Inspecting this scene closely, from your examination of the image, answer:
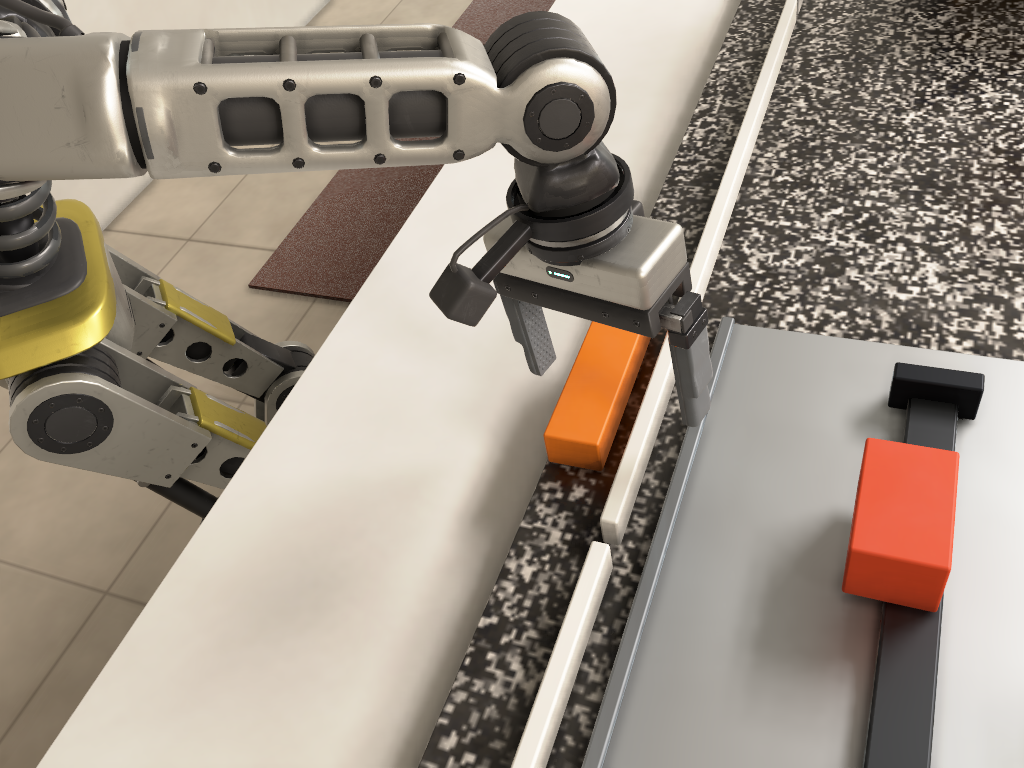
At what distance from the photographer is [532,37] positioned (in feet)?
1.456

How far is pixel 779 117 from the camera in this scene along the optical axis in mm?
898

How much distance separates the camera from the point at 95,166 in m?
0.417

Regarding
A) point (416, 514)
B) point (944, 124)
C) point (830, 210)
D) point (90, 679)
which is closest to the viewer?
point (416, 514)

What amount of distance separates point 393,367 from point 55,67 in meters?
0.424

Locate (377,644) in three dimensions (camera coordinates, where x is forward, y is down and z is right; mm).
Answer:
(617, 173, -89)

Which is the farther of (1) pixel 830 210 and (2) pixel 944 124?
(2) pixel 944 124

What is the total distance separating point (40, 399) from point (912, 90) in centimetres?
91.3

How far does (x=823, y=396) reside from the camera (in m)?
0.641

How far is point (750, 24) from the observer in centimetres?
103.0

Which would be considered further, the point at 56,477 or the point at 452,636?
the point at 56,477

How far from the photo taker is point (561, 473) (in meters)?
0.645

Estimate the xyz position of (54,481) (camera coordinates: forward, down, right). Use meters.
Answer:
(2.006, 0.211, -0.988)

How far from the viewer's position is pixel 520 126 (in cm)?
44.6

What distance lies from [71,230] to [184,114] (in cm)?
73.0

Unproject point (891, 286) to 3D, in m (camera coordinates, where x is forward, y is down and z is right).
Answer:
(0.718, -0.075, 0.293)

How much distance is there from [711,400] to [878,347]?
127 millimetres

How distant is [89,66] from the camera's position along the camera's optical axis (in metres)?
0.401

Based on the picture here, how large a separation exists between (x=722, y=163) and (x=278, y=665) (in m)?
0.579

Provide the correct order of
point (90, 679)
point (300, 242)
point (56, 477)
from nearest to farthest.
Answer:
1. point (90, 679)
2. point (56, 477)
3. point (300, 242)

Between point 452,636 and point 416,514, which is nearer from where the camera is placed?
point 452,636

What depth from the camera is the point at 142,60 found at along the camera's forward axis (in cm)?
40.6

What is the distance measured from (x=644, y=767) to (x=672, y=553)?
0.133 m
